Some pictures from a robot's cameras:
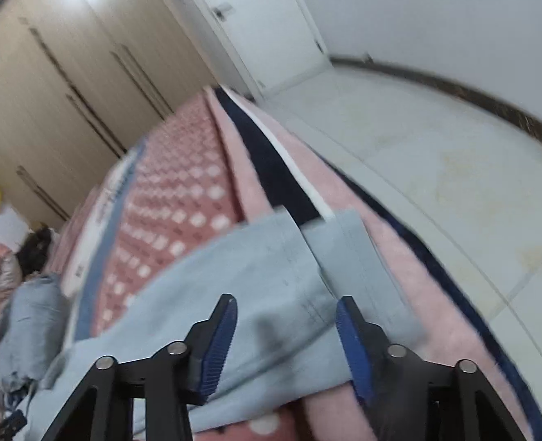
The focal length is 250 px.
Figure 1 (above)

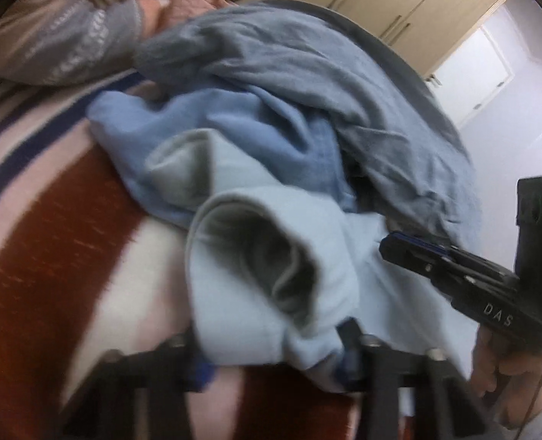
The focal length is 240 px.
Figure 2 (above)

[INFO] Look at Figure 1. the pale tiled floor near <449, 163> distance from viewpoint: 81 cm
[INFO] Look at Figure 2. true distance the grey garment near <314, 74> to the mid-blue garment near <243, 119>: 6 cm
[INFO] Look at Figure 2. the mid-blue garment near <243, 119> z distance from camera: 11 cm
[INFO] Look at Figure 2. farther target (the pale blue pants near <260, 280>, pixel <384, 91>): Pixel <384, 91>
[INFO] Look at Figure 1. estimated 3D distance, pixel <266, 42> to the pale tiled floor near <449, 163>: 198 cm
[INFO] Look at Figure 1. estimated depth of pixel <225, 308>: 10 cm
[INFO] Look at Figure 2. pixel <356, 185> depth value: 20 cm
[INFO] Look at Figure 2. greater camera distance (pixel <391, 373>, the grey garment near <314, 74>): The grey garment near <314, 74>
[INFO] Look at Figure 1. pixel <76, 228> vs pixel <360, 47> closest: Pixel <76, 228>
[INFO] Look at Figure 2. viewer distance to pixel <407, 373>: 6 cm
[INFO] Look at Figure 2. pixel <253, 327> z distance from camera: 8 cm
